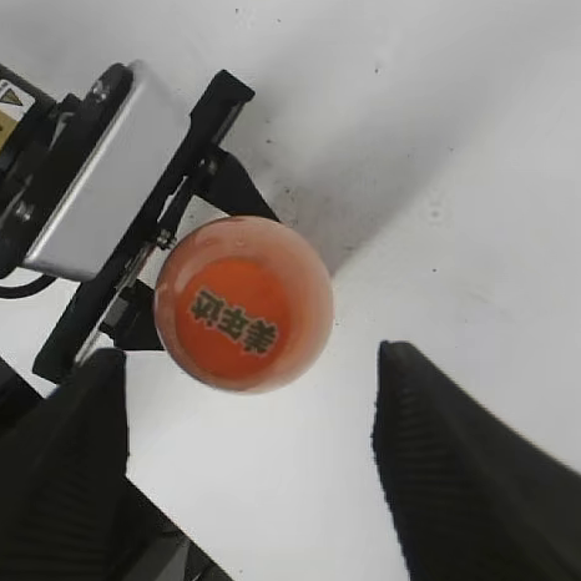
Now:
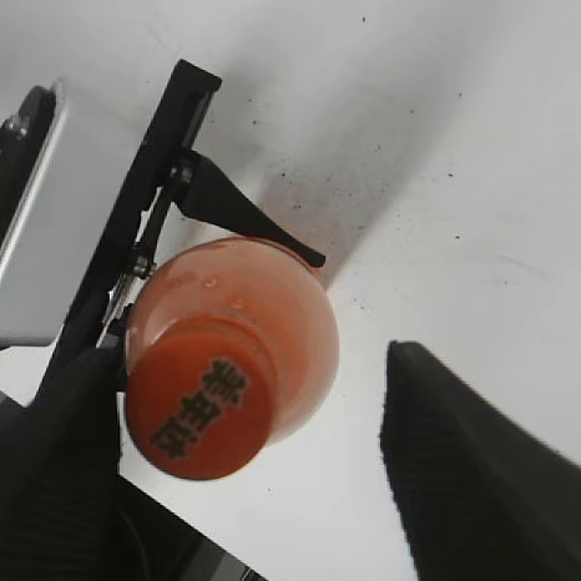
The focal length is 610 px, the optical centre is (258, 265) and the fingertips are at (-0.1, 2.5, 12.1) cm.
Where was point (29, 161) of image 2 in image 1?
[104, 121]
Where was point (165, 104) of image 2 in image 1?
[203, 104]
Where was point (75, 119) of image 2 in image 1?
[148, 93]
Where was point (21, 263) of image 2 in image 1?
[83, 205]
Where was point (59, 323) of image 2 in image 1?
[100, 264]
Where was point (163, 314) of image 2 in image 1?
[196, 264]
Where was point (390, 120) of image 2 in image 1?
[388, 159]
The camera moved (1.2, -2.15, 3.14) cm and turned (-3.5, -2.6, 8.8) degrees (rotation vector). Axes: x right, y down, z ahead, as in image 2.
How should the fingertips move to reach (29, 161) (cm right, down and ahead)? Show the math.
Match in image 1: (104, 121)
Lens distortion: small
Corrected for the turn = (104, 121) rotated by (3.5, 2.6, -8.8) degrees = (108, 106)
Disparity in x = 108 - 29 = 79 px
Pixels from centre = 108 - 258 = -150 px
Depth = (focal length · move right - pixels from centre · move ahead) / disparity = (610 · 1.2 - (-150) · 3.14) / 79 = (732 - (-471)) / 79 = 1203 / 79 = 15.2 cm
Right of the camera = (x - centre x) · depth / focal length = (29 - 258) · 15.2 / 610 = -5.7 cm
Down from the camera = (y - centre y) · depth / focal length = (161 - 265) · 15.2 / 610 = -2.6 cm
From the fingertips = (right, down, depth) - fingertips = (-5.7, -2.6, 15.2) - (-0.1, 2.5, 12.1) = (-5.6, -5.1, 3.1) cm
Between the fingers? no
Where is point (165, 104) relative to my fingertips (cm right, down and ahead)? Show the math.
Match in image 1: (203, 104)
Lens distortion: small
Corrected for the turn = (203, 104) rotated by (3.5, 2.6, -8.8) degrees = (203, 73)
Disparity in x = 203 - 165 = 38 px
Pixels from centre = 203 - 258 = -55 px
Depth = (focal length · move right - pixels from centre · move ahead) / disparity = (610 · 1.2 - (-55) · 3.14) / 38 = (732 - (-172.7)) / 38 = 904.7 / 38 = 23.8 cm
Right of the camera = (x - centre x) · depth / focal length = (165 - 258) · 23.8 / 610 = -3.6 cm
Down from the camera = (y - centre y) · depth / focal length = (104 - 265) · 23.8 / 610 = -6.3 cm
From the fingertips = (right, down, depth) - fingertips = (-3.6, -6.3, 23.8) - (-0.1, 2.5, 12.1) = (-3.5, -8.8, 11.7) cm
Between the fingers? no
